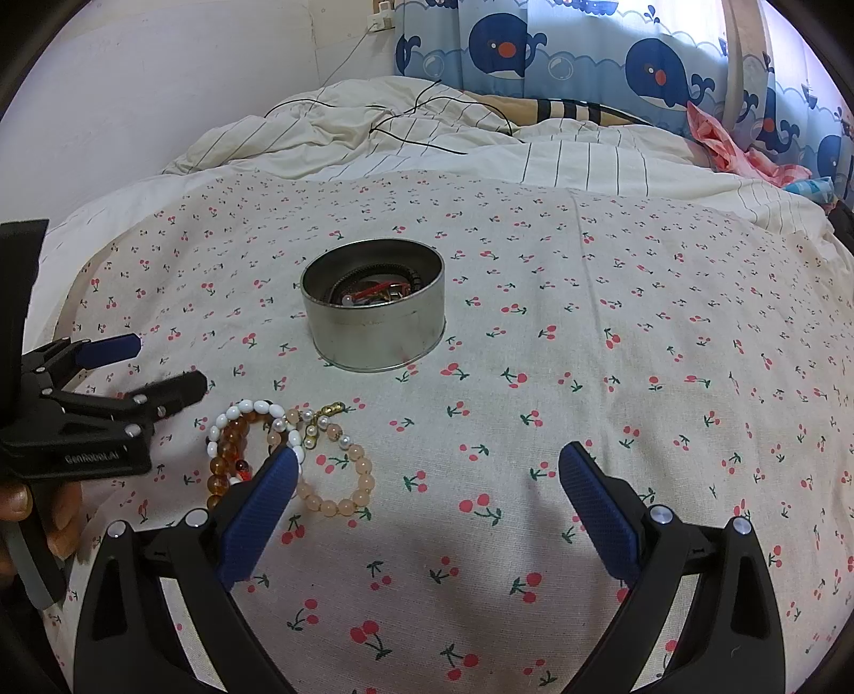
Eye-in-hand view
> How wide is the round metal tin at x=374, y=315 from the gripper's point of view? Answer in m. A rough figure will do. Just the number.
0.08
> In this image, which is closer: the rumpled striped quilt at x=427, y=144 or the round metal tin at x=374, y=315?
round metal tin
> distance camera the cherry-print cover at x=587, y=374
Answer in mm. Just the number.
170
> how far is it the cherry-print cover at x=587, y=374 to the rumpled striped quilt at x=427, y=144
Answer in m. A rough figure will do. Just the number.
0.57
